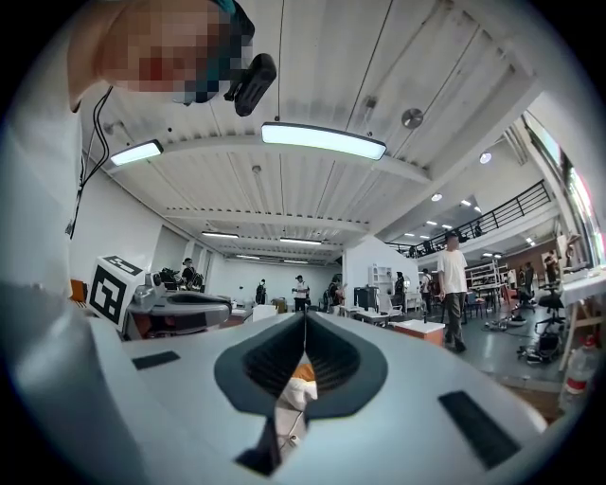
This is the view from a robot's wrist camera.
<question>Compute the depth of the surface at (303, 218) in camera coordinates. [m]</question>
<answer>3.349m</answer>
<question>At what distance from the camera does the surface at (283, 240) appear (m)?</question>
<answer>4.087m</answer>
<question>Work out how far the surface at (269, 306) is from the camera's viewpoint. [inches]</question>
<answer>182.4in</answer>
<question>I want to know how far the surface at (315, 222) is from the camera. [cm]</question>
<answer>335.3cm</answer>
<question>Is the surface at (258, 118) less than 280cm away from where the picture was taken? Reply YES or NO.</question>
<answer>YES</answer>
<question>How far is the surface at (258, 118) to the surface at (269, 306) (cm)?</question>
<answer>501.1cm</answer>
